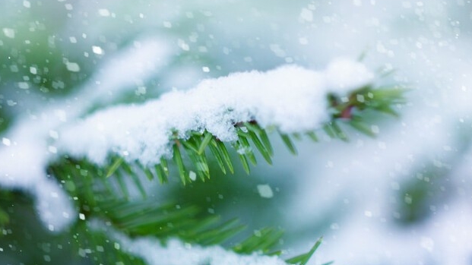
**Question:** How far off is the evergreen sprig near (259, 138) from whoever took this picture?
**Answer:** 24.7 centimetres

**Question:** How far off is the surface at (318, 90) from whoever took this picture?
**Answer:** 22.0 centimetres

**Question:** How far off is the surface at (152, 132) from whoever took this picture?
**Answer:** 24.8 centimetres

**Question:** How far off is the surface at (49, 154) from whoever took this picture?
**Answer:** 27.9 centimetres

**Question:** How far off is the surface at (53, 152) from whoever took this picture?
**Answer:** 27.8 centimetres

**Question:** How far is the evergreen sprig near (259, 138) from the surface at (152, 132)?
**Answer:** 3.4 centimetres

